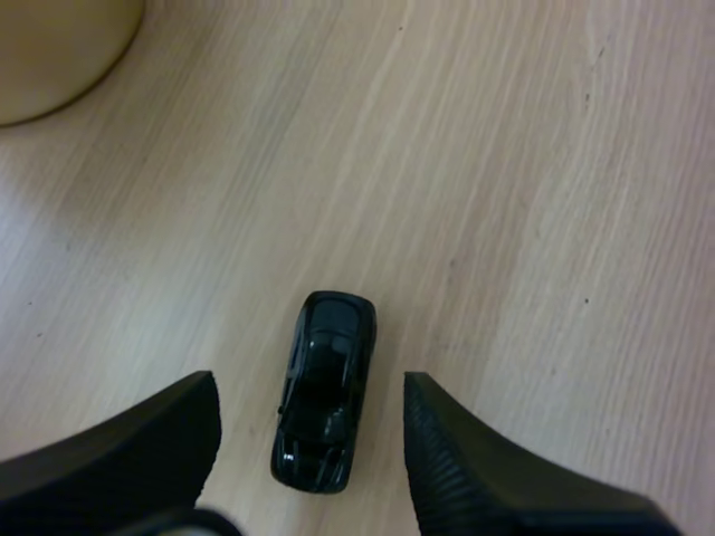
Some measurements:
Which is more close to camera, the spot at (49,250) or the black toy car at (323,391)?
the black toy car at (323,391)
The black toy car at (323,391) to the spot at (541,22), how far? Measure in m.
0.180 m
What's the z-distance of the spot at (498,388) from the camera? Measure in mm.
160 mm
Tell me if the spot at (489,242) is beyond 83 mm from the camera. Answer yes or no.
yes
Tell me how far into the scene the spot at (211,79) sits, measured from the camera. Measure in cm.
18.7 cm
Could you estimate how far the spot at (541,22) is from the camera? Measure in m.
0.188 m
